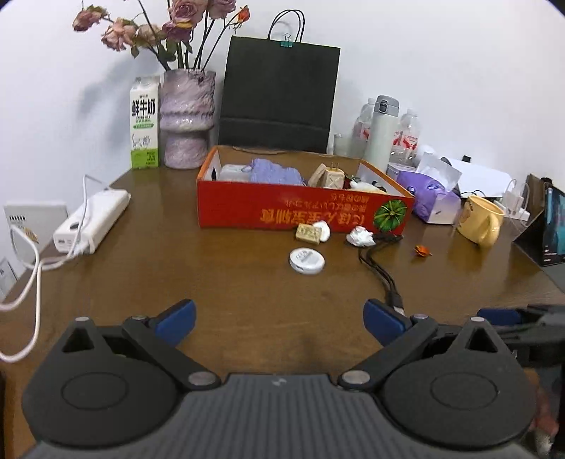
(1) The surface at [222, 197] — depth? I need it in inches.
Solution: 13.0 inches, roughly.
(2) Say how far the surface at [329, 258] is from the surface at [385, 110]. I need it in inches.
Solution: Somewhere around 16.2 inches.
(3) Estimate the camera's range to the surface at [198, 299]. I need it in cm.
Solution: It's about 23.8 centimetres away.
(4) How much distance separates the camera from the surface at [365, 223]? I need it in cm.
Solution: 37.9 centimetres, roughly.
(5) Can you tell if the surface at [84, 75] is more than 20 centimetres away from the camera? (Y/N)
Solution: Y
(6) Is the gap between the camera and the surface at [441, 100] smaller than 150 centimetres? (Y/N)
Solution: Y
